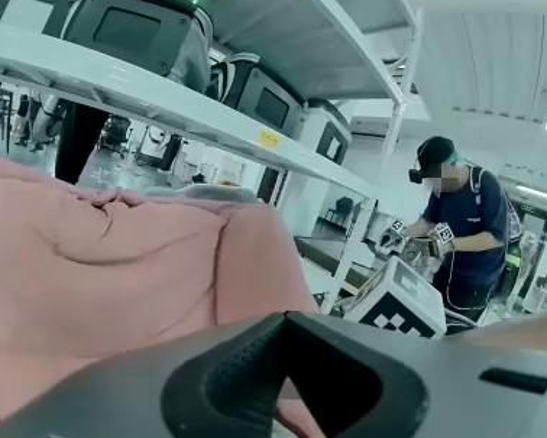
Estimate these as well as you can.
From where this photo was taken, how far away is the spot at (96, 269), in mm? 224 mm
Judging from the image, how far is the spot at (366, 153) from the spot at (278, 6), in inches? 167.3 in
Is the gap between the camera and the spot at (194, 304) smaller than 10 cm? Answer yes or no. no
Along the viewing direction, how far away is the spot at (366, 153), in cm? 419.3 cm
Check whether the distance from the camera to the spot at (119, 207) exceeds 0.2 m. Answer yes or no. yes
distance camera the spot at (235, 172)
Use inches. 125.9 in
